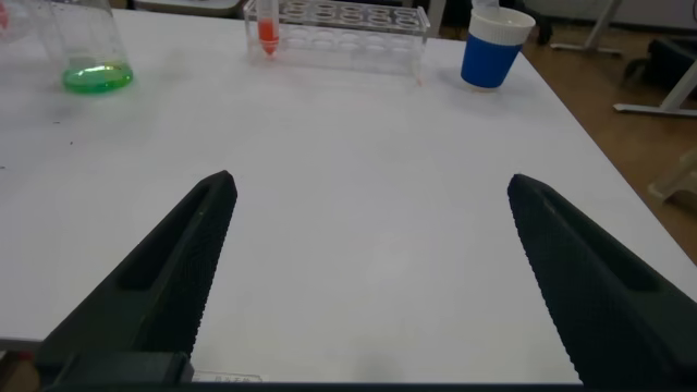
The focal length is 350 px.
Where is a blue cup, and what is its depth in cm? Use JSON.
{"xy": [502, 26], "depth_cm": 41.7}
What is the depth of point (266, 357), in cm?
21.6
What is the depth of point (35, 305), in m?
0.23
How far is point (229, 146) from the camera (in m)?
0.36
